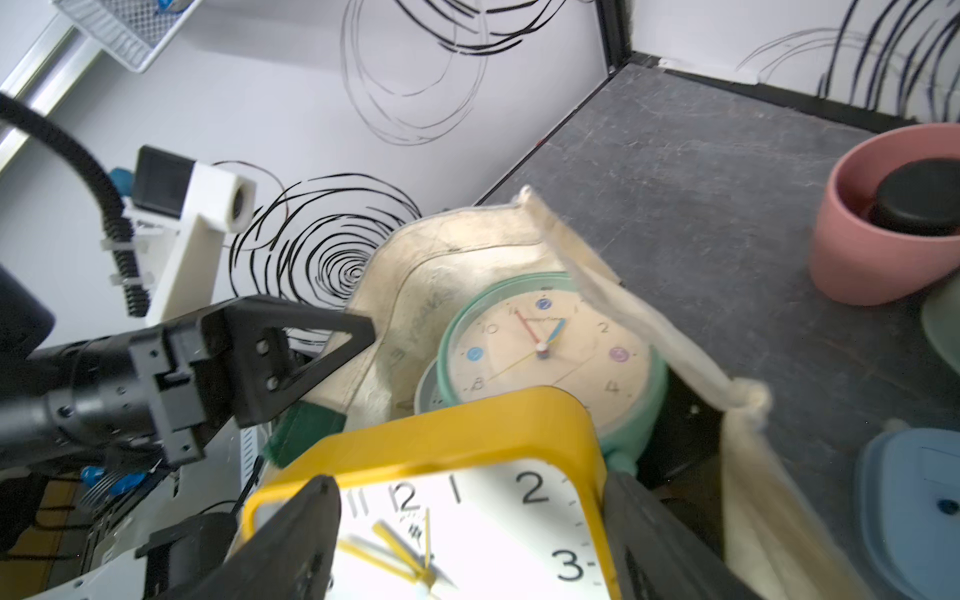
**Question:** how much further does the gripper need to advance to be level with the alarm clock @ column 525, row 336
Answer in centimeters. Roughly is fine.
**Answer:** 10 cm

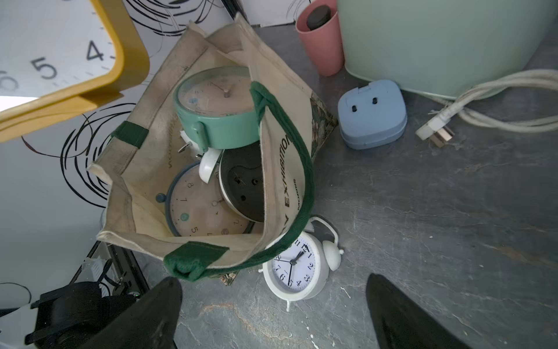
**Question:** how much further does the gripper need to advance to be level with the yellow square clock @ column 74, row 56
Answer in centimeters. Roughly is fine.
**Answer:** 6 cm

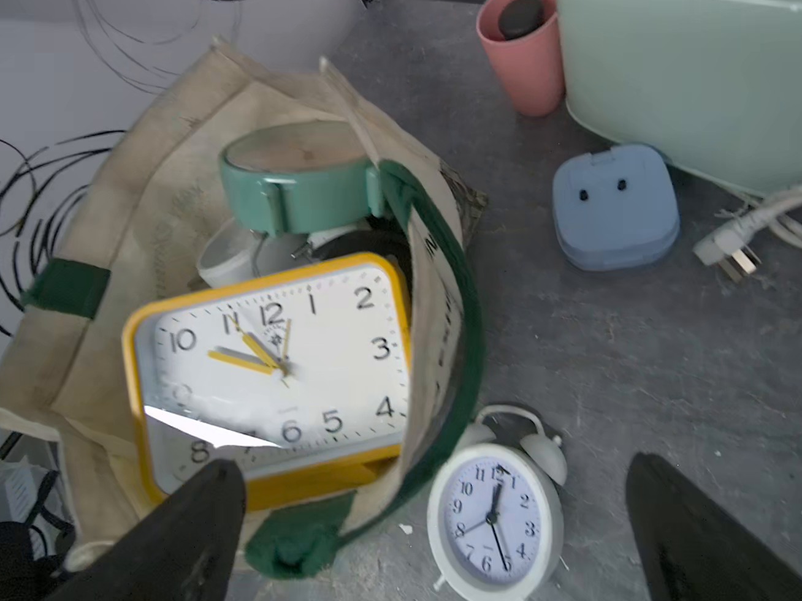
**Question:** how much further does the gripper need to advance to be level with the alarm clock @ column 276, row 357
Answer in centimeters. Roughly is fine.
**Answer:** 11 cm

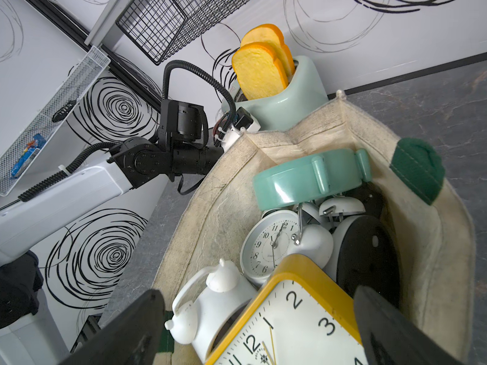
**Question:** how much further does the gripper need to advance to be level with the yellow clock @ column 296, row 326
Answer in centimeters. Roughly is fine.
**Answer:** 3 cm

